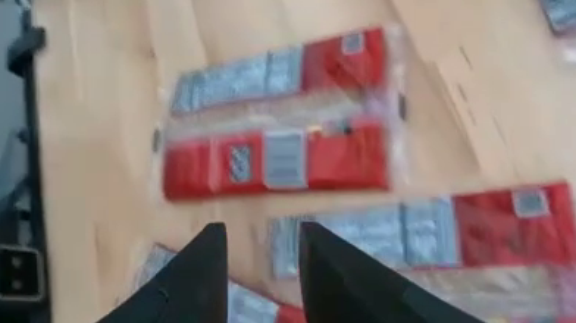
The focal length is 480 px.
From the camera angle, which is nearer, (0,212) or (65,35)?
(65,35)

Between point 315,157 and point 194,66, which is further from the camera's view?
point 194,66

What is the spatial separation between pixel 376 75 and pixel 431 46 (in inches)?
1.58

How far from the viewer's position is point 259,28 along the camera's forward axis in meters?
0.358

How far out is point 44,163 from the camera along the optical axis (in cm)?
42.3

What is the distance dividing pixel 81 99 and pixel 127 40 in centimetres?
7.0

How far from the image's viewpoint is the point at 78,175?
1.306ft

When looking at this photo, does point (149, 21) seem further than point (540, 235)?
Yes

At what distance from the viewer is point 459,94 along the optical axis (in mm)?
284

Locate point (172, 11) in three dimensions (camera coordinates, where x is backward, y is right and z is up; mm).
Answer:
(-404, -101, 132)

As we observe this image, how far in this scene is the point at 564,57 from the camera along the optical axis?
26.7cm

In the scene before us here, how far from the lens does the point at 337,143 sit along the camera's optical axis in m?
0.289

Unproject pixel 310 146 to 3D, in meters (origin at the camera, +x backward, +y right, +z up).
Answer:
(-0.296, 0.013, 0.010)

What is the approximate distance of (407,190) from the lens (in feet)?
0.922

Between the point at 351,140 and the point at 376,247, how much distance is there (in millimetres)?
63

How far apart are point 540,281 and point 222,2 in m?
0.290

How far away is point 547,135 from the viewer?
26.1cm
